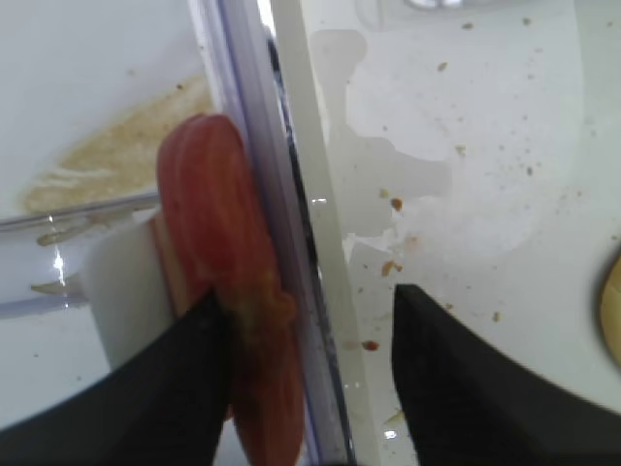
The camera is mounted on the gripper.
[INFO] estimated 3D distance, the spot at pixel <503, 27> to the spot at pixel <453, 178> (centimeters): 4.8
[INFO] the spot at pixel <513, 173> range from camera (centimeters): 15.8
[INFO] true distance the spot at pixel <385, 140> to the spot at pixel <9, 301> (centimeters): 14.5
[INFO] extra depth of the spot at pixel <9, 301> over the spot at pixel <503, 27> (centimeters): 2.8
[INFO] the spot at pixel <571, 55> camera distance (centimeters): 14.7
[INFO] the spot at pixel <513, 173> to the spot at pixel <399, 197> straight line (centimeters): 3.8
